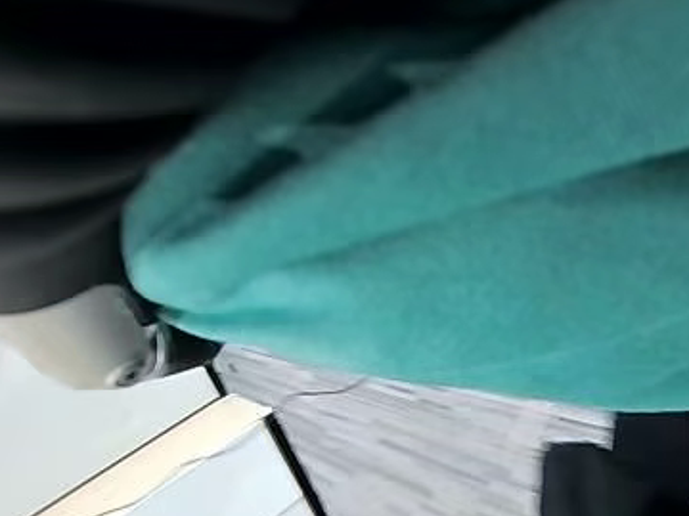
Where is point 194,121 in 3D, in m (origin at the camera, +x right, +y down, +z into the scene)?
(-0.019, -0.017, 0.078)

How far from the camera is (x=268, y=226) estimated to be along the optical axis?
7.9 centimetres

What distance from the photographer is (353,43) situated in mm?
81

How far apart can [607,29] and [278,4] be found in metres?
0.052

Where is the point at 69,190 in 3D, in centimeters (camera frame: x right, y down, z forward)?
(-3.3, -0.8, 7.6)

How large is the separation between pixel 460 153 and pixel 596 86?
26 mm

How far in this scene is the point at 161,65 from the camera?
0.226 feet

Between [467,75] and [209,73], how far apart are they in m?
0.034

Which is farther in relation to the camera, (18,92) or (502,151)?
(502,151)

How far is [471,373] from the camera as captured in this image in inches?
3.87

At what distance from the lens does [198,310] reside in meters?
0.097

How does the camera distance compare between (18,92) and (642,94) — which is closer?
(18,92)

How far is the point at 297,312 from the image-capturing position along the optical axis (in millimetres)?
99

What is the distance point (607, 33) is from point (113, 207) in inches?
3.00

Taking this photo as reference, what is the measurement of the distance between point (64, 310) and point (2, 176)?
30mm

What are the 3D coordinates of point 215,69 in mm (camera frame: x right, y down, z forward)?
(-15, -21, 73)

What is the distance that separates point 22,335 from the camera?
0.097 metres

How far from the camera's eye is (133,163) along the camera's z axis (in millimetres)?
77

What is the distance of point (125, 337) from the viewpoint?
0.349 ft

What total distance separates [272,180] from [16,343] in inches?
2.16
